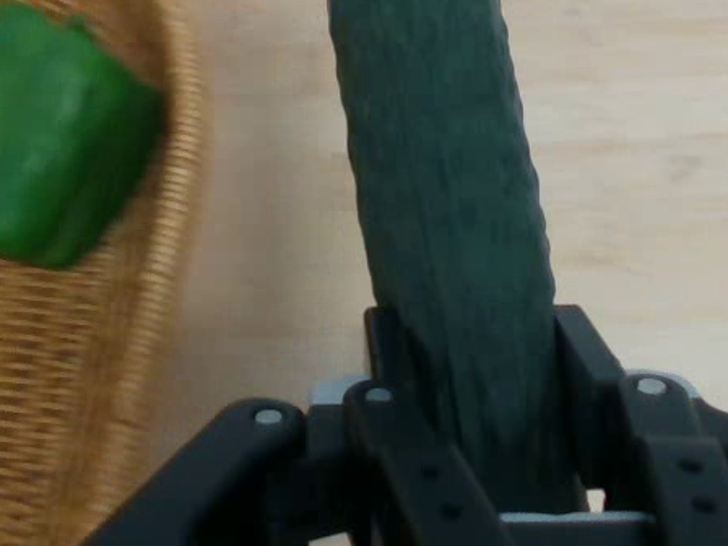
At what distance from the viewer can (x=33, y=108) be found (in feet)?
1.008

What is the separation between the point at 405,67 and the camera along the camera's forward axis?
17.6 cm

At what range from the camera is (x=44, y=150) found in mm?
307

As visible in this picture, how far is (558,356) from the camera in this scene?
177 millimetres

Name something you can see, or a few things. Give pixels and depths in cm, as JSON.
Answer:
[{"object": "green bell pepper", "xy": [33, 151], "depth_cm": 30.7}]

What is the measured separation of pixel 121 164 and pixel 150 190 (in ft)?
0.058

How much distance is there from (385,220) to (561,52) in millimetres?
224

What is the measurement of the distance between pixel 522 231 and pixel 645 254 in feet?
0.630

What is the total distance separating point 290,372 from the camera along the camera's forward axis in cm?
34.9

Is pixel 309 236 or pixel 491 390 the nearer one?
pixel 491 390

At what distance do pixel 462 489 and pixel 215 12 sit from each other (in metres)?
0.314

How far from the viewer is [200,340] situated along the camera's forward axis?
0.355 metres

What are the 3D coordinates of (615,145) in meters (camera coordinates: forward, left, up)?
(0.366, -0.092, 0.047)

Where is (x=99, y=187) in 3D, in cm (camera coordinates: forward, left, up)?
(32.5, 8.8, 2.9)

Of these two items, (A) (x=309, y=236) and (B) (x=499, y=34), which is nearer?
(B) (x=499, y=34)

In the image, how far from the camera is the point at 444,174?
0.569 feet

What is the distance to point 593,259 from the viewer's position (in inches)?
13.96

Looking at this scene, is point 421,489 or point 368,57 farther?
point 368,57
